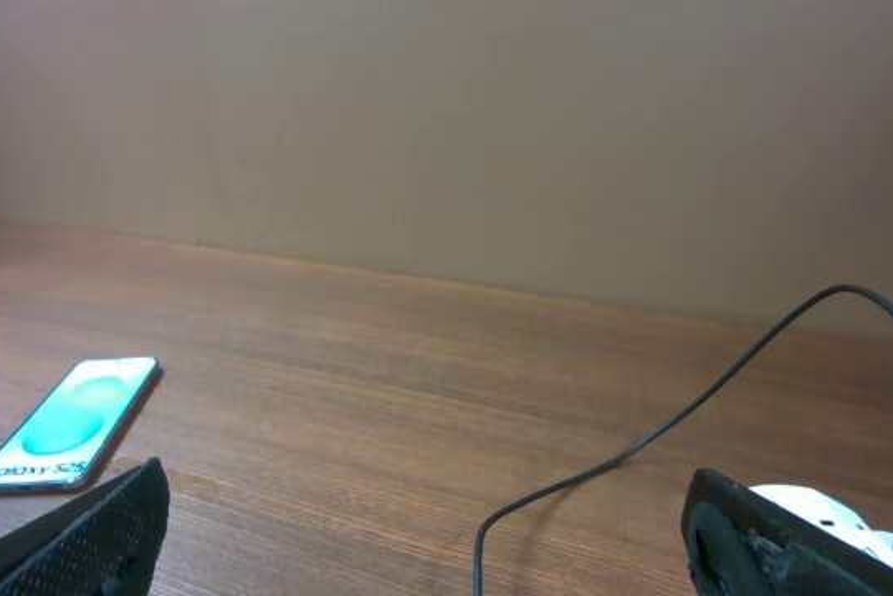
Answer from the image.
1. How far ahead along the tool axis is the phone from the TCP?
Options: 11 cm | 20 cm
20 cm
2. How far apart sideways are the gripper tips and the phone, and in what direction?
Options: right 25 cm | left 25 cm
left 25 cm
